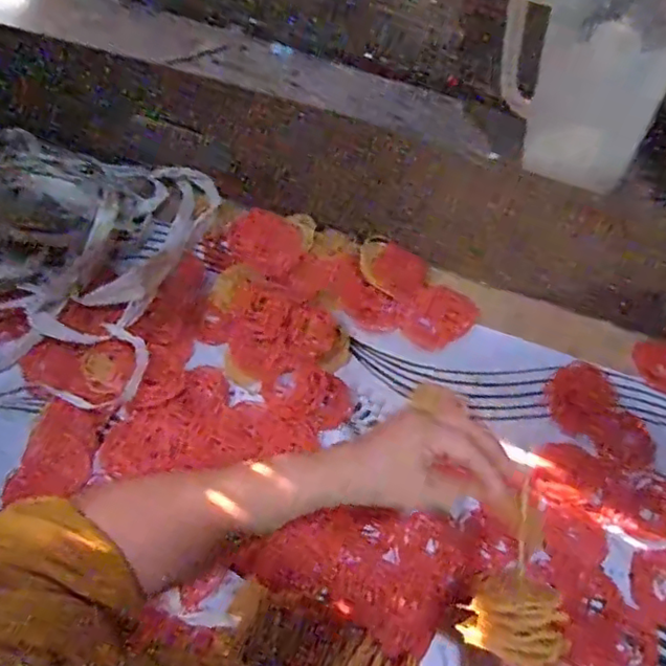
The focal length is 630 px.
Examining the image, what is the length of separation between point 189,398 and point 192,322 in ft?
0.278

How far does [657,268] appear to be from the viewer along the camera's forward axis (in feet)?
2.109

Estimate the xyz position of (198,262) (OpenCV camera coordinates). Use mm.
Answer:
(-148, -77, 688)

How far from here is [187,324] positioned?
26.18 inches

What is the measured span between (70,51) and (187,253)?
0.809 feet

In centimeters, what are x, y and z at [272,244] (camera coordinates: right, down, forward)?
(-6.8, -10.0, 70.9)

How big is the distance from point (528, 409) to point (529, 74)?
1.080 ft

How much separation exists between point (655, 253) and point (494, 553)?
0.339 meters

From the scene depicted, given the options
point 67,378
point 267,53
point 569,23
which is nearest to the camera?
point 569,23

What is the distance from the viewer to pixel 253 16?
68.7 centimetres

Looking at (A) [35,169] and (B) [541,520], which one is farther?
(A) [35,169]

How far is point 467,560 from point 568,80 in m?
0.458

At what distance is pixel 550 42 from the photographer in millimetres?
573

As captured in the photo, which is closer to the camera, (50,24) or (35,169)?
(35,169)

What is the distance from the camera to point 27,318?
65.4cm

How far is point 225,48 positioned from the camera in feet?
2.330

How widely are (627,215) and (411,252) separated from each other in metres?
0.220

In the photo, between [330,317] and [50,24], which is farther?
[50,24]

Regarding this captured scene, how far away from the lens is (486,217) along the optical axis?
26.18 inches

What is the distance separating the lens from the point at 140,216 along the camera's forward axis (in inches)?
27.11

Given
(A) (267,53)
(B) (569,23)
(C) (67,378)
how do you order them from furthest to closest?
(A) (267,53) → (C) (67,378) → (B) (569,23)

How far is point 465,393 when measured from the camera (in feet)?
2.153

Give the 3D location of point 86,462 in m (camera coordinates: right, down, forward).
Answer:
(-0.246, 0.129, 0.621)
